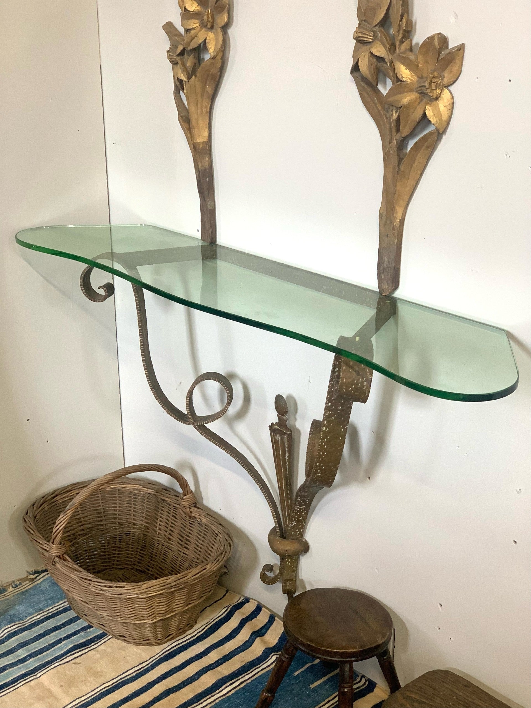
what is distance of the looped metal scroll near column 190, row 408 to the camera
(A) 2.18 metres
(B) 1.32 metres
A

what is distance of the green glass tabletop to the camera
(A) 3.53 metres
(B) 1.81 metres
B

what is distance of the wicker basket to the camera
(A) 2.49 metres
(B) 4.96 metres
A

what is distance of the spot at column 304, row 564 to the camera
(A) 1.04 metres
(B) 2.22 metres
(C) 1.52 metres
B

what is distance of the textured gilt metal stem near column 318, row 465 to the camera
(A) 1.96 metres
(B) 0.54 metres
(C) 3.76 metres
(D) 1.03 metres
A

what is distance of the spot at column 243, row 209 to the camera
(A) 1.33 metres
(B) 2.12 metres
B

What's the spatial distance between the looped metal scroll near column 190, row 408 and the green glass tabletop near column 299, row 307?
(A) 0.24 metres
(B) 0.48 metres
B

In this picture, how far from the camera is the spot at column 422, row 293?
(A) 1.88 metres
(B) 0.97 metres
A

